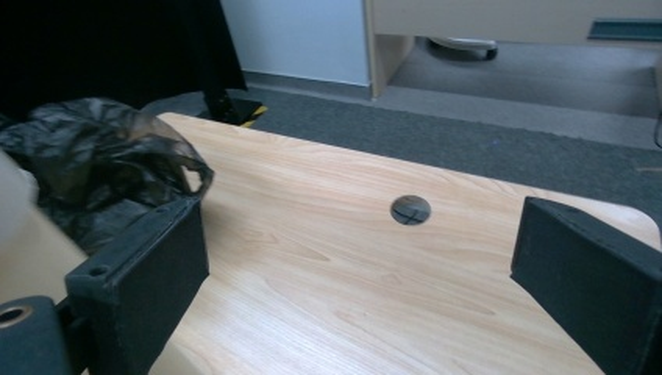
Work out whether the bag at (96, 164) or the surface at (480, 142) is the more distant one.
surface at (480, 142)
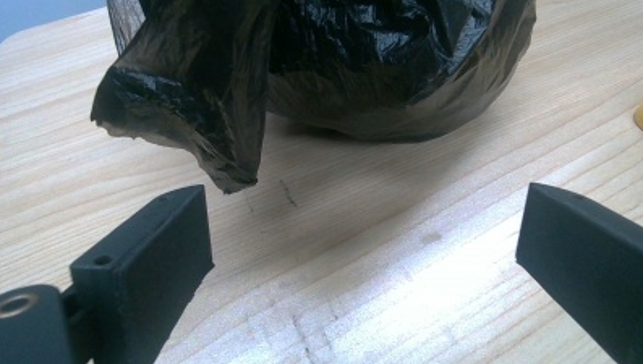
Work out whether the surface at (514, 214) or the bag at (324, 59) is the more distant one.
surface at (514, 214)
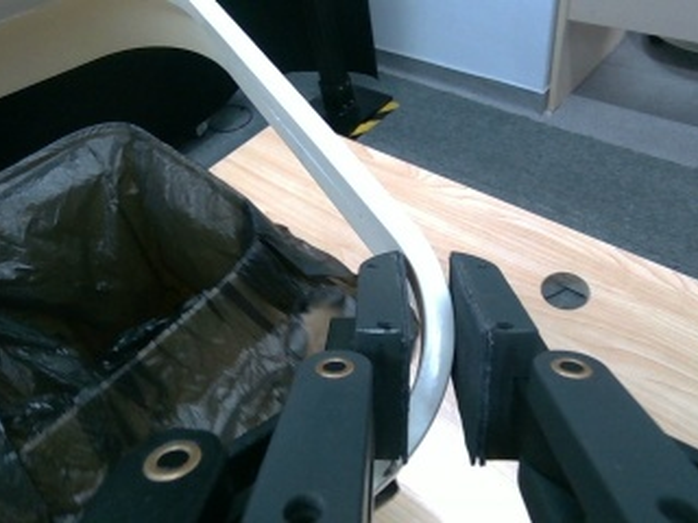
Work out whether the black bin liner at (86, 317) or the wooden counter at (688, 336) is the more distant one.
wooden counter
